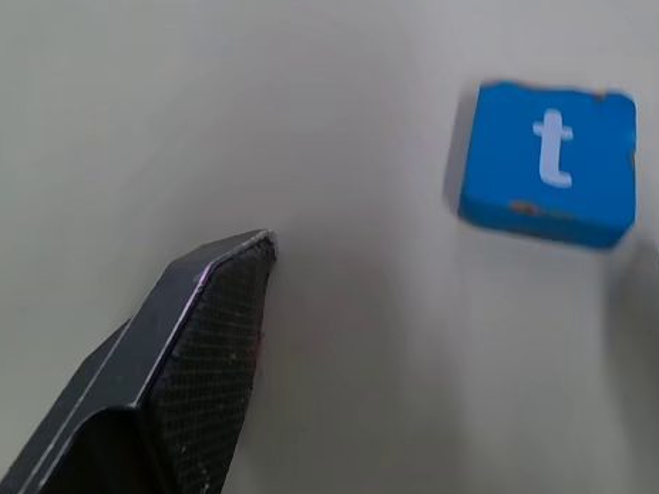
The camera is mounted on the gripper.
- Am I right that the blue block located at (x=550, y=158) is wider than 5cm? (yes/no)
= No
